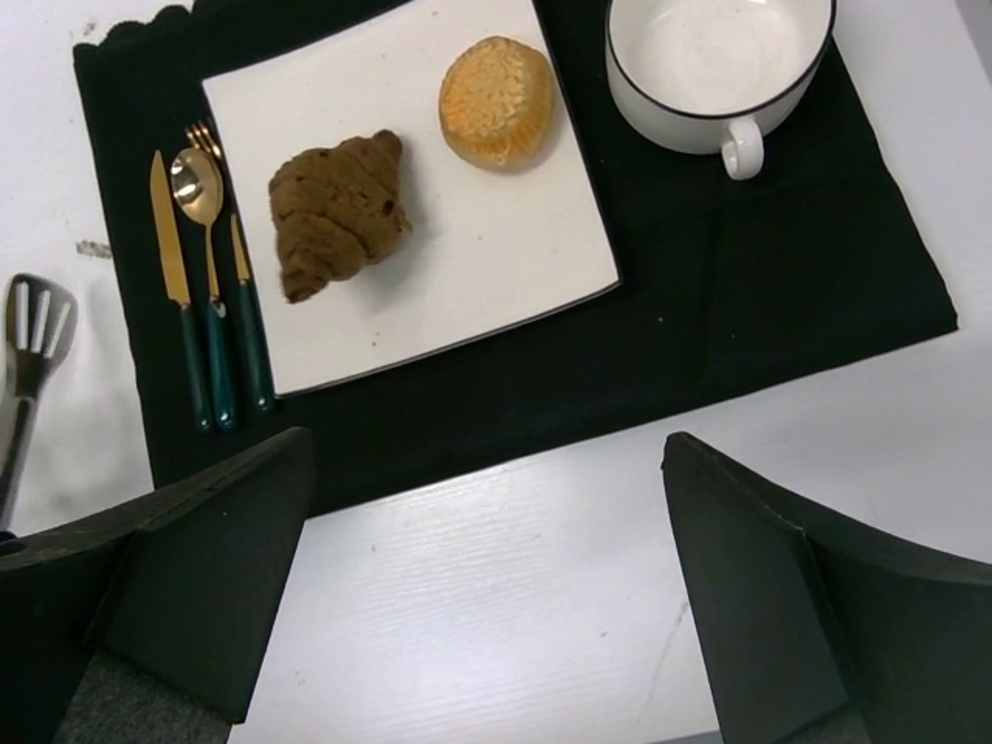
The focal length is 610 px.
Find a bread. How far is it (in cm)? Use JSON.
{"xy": [334, 210], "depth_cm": 31.3}
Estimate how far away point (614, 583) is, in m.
0.331
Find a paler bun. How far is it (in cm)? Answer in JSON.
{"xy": [496, 101], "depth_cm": 31.5}
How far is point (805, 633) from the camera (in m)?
0.075
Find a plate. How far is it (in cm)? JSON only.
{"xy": [465, 265], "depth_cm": 34.8}
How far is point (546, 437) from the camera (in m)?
0.335
